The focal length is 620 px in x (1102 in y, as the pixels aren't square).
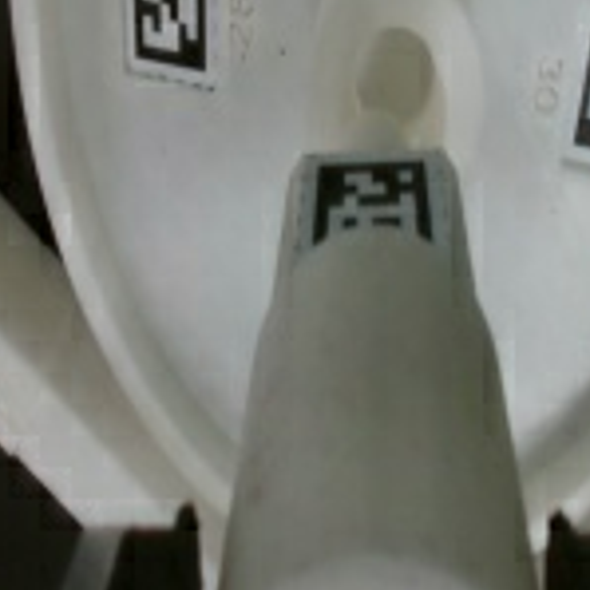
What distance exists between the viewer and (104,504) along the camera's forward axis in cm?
20.1

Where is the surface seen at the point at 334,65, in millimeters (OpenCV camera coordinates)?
(10, -32, 151)

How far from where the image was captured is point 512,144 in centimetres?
17.6

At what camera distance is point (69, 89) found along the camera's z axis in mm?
187

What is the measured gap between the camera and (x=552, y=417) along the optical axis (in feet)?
0.654

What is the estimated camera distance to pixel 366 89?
0.174m

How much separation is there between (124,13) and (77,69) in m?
0.018

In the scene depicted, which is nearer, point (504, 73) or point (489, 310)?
point (504, 73)

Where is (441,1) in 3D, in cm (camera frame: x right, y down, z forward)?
(3.4, -3.8, 14.2)

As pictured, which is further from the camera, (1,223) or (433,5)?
(1,223)

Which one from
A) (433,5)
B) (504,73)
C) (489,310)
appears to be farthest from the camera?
(489,310)

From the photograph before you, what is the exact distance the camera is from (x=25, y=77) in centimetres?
18.3

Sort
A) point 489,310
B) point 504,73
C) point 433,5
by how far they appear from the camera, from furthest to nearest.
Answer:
point 489,310 > point 504,73 > point 433,5

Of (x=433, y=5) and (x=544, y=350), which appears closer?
(x=433, y=5)

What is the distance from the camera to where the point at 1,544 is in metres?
0.251

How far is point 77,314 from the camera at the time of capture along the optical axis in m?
0.206

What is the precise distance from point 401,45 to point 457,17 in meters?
0.028

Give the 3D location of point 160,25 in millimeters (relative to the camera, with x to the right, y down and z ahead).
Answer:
(-38, -43, 179)

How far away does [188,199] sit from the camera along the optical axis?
0.637 feet

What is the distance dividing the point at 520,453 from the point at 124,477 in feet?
0.416

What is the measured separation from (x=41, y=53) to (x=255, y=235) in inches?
2.68

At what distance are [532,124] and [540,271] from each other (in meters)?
0.027

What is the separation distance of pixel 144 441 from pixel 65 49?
2.81 inches
